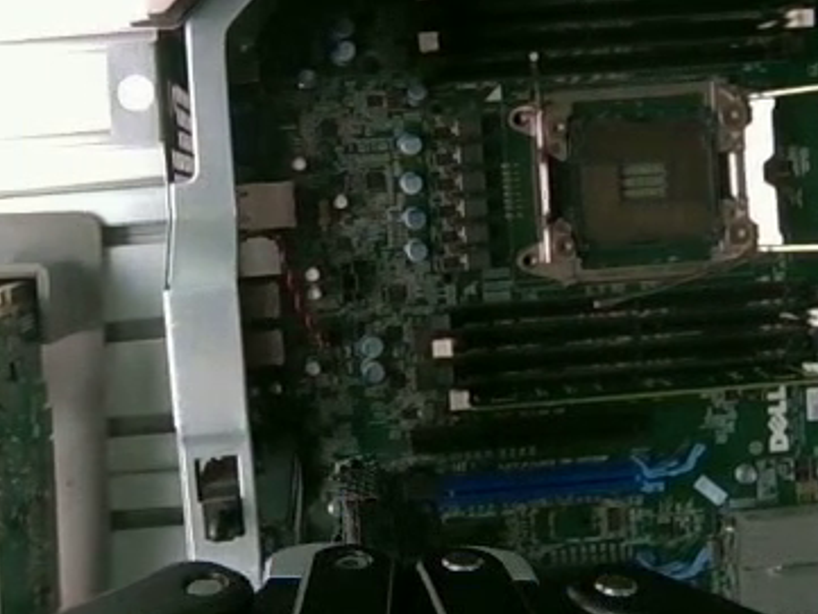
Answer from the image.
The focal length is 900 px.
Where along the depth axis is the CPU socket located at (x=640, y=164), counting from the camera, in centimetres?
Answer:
35.1
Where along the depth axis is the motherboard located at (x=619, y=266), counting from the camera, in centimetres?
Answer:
35.2
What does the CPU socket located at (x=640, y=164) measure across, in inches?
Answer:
3.2
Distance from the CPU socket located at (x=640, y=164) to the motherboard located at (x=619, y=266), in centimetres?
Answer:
4.1
